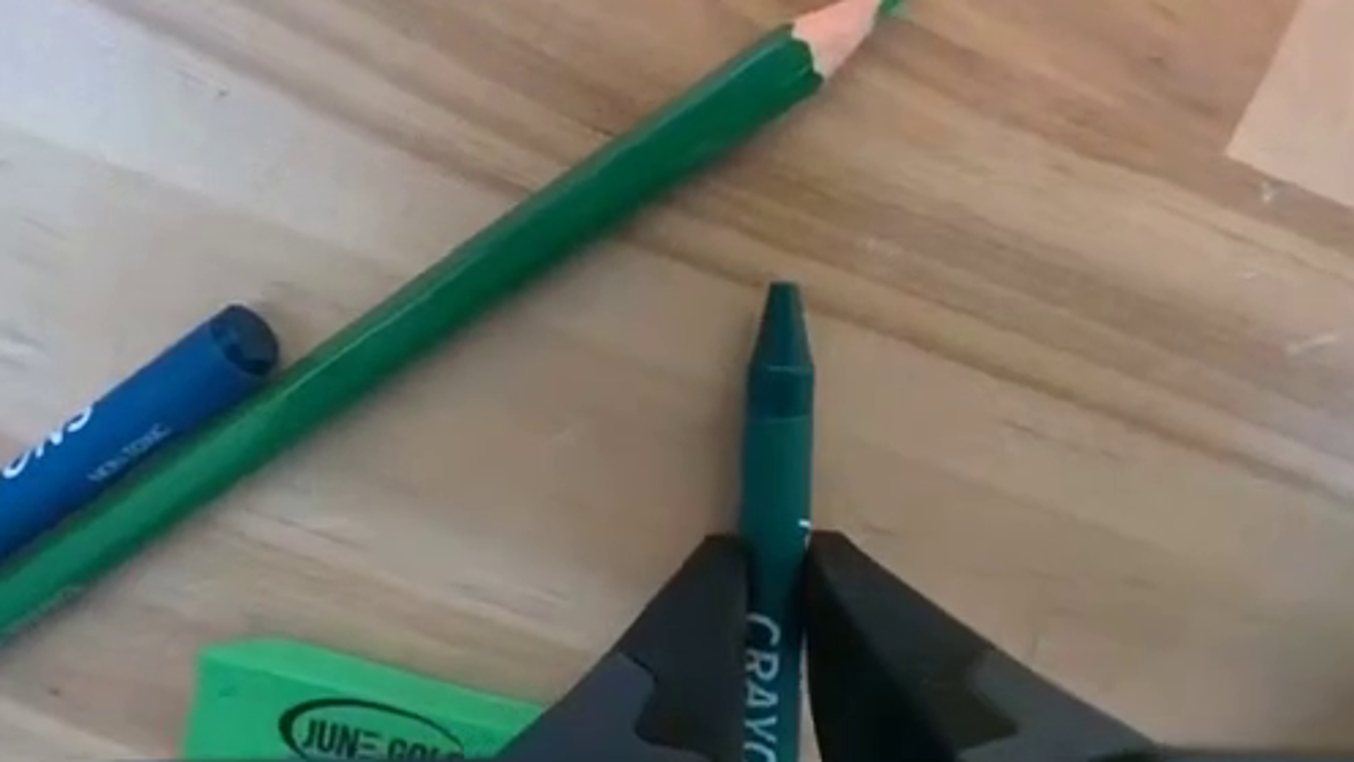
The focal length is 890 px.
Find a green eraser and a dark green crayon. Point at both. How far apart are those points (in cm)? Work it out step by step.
Green eraser: at (342, 722), depth ≈ 10.4 cm
Dark green crayon: at (776, 449), depth ≈ 9.7 cm
Offset in the image plane ≈ 6.0 cm
Depth offset = 10.4 - 9.7 = 0.7 cm
Distance = √(offset in the image plane² + depth offset²) = √(6.0² + 0.7²) = 6.0 cm
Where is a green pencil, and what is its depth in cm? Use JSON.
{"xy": [413, 326], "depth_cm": 9.3}
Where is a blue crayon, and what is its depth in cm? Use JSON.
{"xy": [31, 487], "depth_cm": 9.6}
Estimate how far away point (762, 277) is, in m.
0.095
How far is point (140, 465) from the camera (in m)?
0.097
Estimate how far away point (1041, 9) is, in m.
0.089
